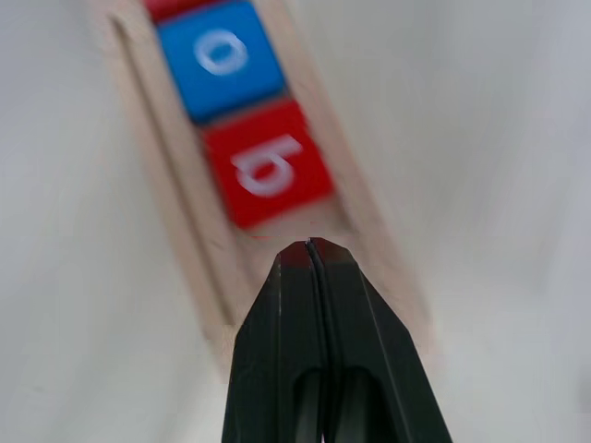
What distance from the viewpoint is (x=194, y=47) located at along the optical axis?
0.363 ft

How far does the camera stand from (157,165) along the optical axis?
0.113 meters

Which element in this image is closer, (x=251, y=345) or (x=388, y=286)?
(x=251, y=345)

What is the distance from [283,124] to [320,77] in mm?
26

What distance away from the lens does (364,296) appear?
6.9cm

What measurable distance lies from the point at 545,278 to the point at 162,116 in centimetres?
13.3

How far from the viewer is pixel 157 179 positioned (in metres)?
0.112

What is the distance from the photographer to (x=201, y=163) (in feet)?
0.365

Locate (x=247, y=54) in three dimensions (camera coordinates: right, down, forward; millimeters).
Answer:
(-13, -51, 111)

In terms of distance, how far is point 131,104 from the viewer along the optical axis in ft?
0.375

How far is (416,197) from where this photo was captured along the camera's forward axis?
120 mm

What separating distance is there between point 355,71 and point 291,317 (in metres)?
0.095

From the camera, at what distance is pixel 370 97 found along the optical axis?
12.5cm

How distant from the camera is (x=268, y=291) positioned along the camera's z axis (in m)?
0.076

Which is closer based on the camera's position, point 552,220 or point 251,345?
point 251,345

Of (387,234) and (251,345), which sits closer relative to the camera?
(251,345)

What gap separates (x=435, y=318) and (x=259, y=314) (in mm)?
69

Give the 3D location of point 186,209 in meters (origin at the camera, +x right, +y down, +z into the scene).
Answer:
(-0.032, -0.003, 0.111)

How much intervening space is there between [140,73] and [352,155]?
0.072m

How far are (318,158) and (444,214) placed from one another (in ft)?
0.152

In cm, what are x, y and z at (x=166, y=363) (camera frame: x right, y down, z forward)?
(-4.0, 4.6, 11.7)
